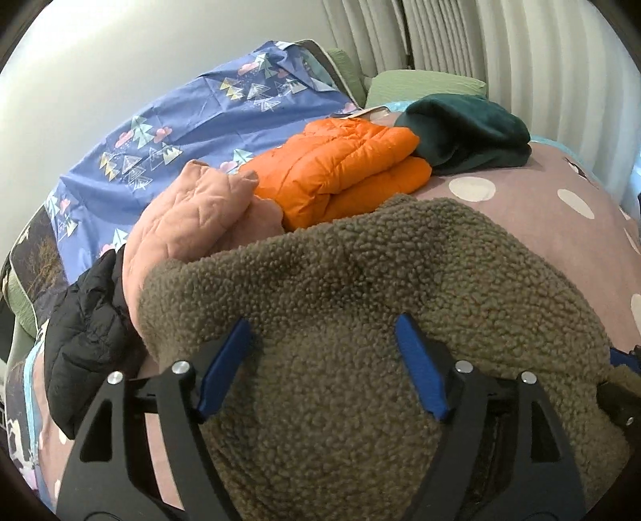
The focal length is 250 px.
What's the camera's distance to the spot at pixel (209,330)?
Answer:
approx. 10.8 centimeters
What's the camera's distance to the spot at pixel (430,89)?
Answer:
approx. 73.2 centimeters
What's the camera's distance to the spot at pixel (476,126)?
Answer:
approx. 28.7 centimeters
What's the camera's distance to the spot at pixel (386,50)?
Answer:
approx. 89.3 centimeters
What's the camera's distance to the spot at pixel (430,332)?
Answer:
approx. 10.8 centimeters
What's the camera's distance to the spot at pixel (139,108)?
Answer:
approx. 70.9 centimeters
